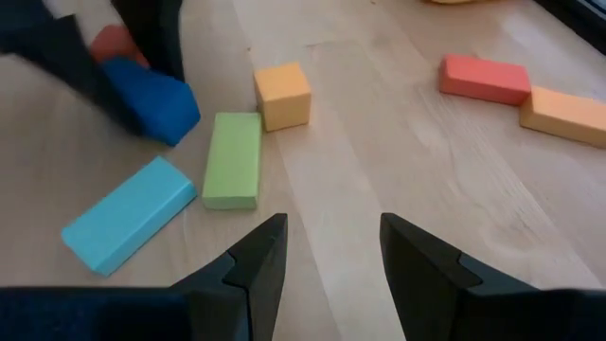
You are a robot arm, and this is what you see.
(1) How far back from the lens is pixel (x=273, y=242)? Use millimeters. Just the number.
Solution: 81
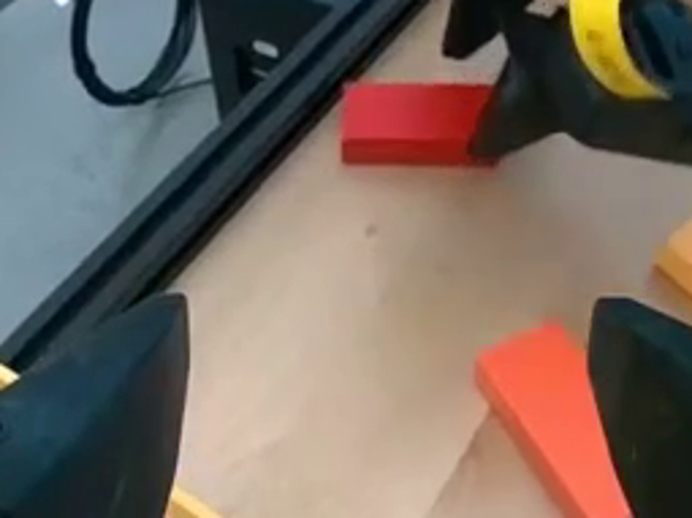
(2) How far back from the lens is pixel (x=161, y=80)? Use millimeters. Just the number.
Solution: 1416
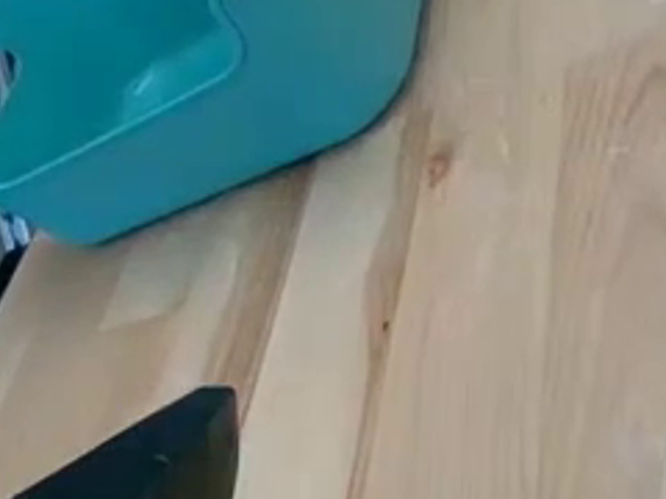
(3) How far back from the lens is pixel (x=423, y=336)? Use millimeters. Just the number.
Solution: 233
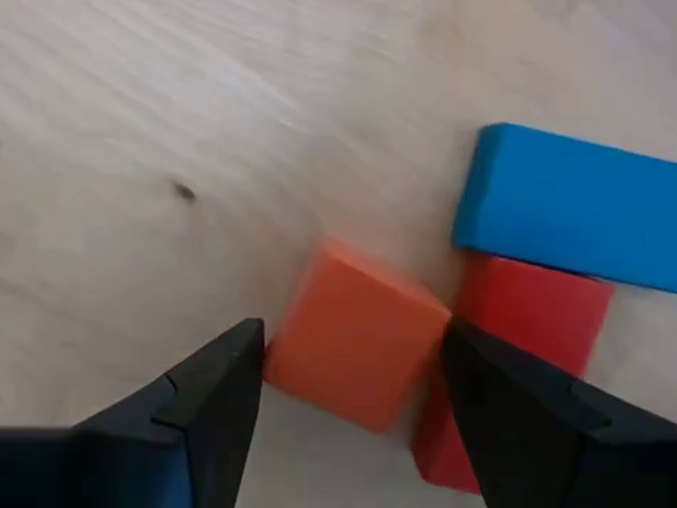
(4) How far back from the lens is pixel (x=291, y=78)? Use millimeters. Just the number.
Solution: 111
